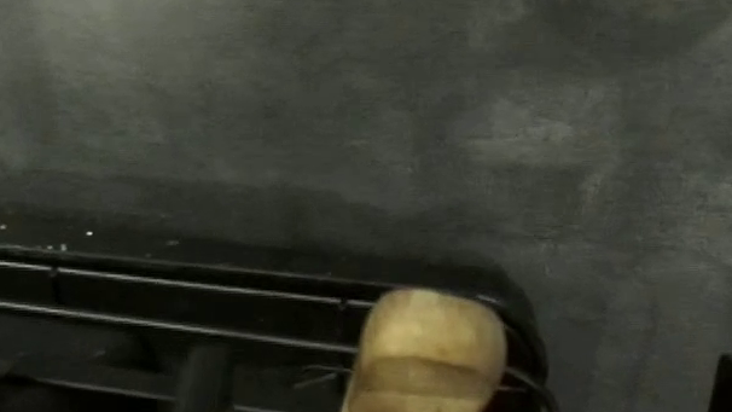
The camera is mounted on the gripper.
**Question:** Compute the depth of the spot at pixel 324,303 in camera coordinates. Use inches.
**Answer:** roughly 11.8 inches

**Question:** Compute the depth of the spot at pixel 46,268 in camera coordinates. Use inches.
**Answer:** roughly 12.3 inches

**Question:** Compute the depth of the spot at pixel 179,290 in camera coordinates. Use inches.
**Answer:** roughly 11.9 inches

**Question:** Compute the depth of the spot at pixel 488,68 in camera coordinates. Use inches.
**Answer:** roughly 12.2 inches

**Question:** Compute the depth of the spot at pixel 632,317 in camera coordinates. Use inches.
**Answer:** roughly 13.5 inches

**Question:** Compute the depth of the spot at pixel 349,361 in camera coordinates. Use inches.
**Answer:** roughly 10.6 inches

